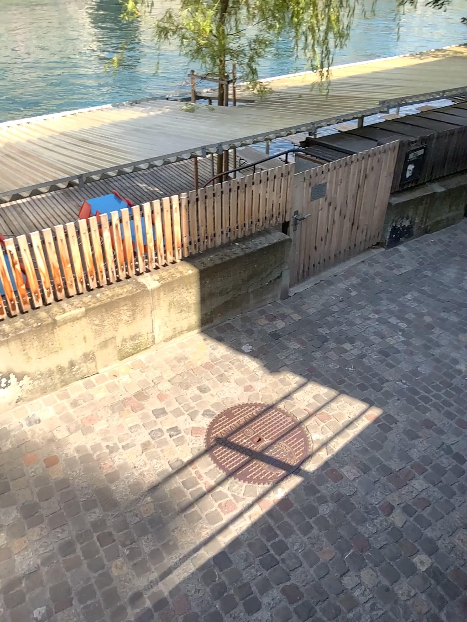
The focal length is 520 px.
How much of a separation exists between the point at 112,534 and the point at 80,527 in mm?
194

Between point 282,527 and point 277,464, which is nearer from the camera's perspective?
point 282,527

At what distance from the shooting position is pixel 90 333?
12.5 feet

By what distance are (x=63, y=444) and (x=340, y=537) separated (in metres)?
1.88

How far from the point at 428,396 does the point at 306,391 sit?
3.10 feet

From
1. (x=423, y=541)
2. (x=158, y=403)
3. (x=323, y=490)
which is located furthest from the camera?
(x=158, y=403)

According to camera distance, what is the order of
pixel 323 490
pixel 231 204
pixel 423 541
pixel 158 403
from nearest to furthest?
pixel 423 541 → pixel 323 490 → pixel 158 403 → pixel 231 204

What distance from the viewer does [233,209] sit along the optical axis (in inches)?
170

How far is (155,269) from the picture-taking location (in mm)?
3992

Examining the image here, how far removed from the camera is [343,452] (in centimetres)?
353

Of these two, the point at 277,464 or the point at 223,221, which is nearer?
the point at 277,464

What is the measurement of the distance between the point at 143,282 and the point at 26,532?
6.03 feet

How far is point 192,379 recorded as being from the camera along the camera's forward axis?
4.09m

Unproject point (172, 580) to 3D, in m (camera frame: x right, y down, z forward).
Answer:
(-0.33, 1.44, 2.74)

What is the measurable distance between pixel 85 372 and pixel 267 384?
4.66 feet

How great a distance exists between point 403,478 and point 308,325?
1771mm

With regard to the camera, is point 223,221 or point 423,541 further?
point 223,221

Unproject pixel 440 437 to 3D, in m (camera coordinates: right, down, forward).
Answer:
(1.46, 0.91, 3.66)

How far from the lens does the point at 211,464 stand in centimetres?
339

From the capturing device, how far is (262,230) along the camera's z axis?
4586 millimetres

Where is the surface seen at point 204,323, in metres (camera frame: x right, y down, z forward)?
(-0.27, 0.12, 4.61)

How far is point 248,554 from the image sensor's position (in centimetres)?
287

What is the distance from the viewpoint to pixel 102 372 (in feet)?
13.3
